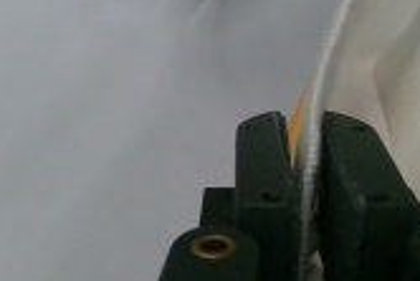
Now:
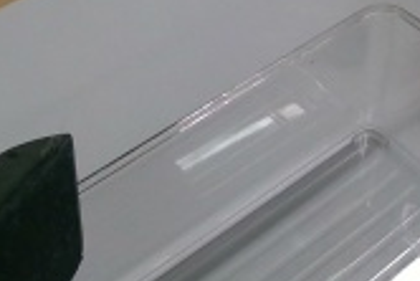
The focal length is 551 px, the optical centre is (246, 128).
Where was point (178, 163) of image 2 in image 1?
out of view
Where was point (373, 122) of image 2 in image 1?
out of view
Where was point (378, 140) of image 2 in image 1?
out of view
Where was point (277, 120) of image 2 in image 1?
out of view
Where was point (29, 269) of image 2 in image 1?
on the gripper
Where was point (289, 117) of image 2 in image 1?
out of view
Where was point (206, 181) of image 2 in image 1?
out of view
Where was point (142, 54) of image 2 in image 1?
out of view
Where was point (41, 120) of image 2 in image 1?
out of view
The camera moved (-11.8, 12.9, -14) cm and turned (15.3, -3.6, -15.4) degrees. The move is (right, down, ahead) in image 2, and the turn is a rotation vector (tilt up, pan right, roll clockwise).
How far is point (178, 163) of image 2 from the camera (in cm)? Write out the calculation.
Match in image 1: out of view, so can't triangulate
Depth by eye: about 26.9 cm
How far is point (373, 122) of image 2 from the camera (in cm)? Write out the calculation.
Match in image 1: out of view, so can't triangulate
Depth by eye: about 27.2 cm
